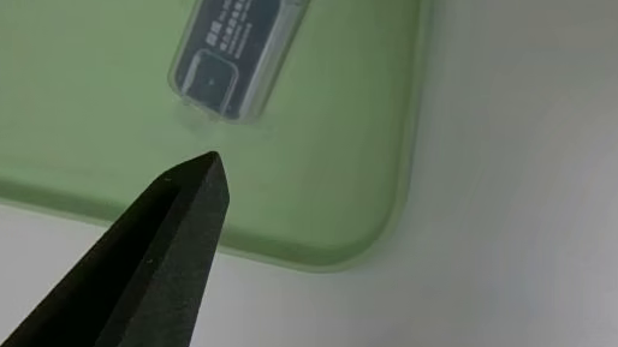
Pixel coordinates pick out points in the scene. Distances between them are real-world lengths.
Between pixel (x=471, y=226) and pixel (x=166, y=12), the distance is 15 cm.
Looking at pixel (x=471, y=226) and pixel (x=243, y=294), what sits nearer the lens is pixel (x=471, y=226).
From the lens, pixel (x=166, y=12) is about 32 cm away.
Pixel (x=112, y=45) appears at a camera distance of 33 cm.
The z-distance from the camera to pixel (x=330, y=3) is 29 cm.
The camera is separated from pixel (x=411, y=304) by 29 cm.
